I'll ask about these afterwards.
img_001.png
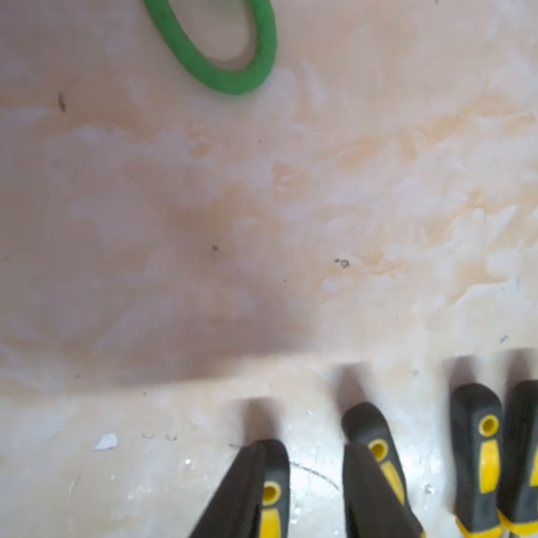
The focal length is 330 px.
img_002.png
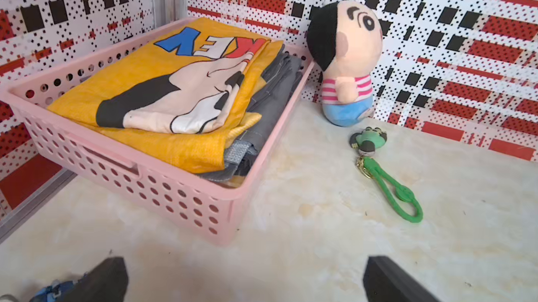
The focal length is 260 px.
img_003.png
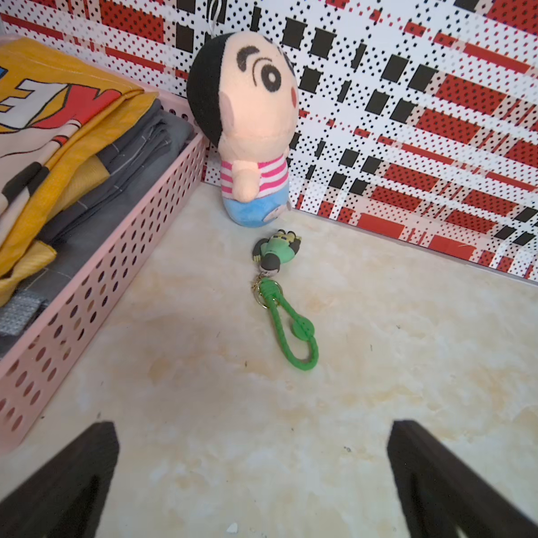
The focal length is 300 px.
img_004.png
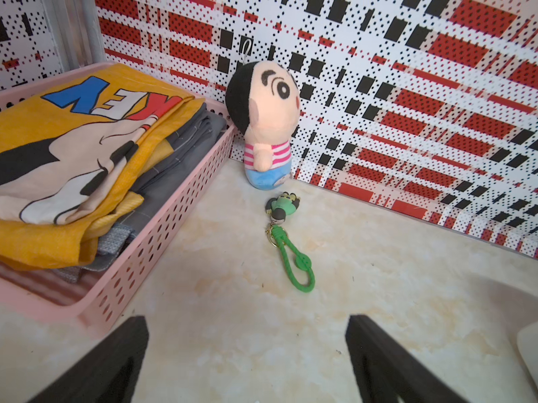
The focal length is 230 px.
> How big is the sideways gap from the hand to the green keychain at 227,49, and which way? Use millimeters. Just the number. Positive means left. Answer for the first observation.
24
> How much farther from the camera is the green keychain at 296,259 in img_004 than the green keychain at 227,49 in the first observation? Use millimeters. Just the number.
194
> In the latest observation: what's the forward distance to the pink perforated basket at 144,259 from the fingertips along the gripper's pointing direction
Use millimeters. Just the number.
110
